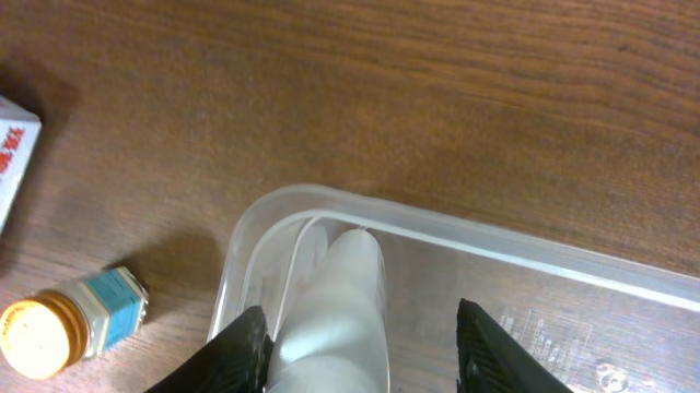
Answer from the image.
Distance and direction, both horizontal and vertical, from the gripper's aim to the box at column 20, row 123? I need it in inches. Answer: left 7.2; up 1.0
